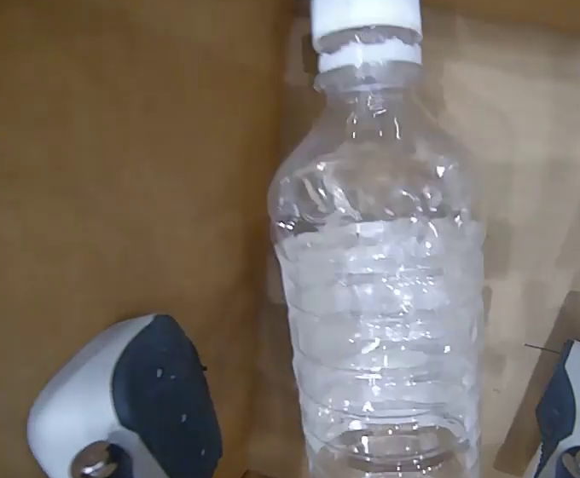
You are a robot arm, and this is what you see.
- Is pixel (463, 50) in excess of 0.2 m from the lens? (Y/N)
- N
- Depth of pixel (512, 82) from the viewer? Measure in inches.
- Looks like 5.5 in.
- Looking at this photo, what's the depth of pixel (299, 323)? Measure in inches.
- Around 4.7 in.
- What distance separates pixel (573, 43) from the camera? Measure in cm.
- Its depth is about 13.2 cm.
